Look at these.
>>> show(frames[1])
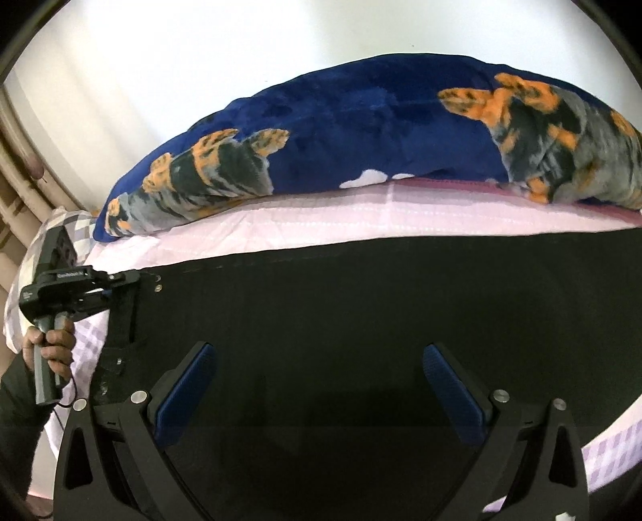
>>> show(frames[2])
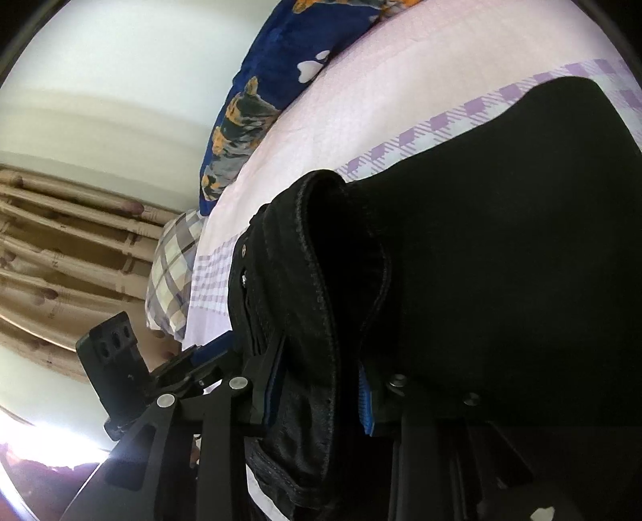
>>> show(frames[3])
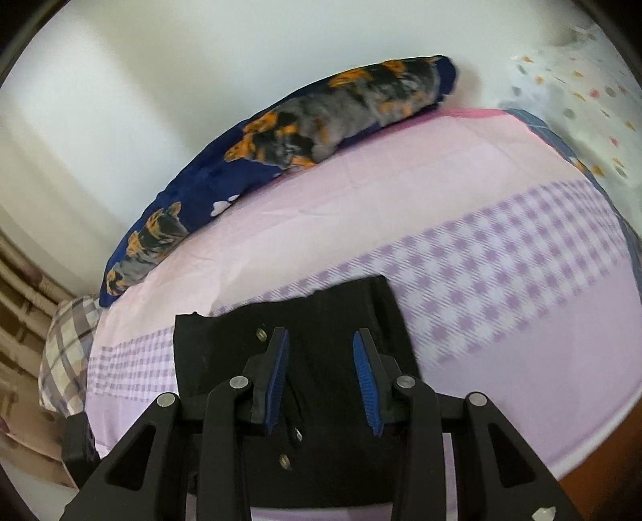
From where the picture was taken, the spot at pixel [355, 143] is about 41.2 cm away.
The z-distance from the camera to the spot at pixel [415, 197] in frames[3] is 28.5 cm.
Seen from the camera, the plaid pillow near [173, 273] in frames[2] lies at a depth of 77.5 cm.
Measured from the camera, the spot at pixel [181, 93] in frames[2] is 43.9 cm away.
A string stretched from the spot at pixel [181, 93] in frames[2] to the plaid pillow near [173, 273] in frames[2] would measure 59.9 cm.
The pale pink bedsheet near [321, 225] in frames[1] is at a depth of 23.8 cm.
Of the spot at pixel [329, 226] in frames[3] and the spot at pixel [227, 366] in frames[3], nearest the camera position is the spot at pixel [227, 366] in frames[3].
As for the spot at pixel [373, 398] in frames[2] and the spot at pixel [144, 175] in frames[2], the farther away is the spot at pixel [144, 175] in frames[2].
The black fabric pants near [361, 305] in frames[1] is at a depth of 17.7 cm.
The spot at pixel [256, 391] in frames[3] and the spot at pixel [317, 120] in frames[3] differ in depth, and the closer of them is the spot at pixel [256, 391] in frames[3].
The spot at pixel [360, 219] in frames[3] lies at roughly 30.5 cm from the camera.
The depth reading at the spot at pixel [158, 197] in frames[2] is 98.9 cm.
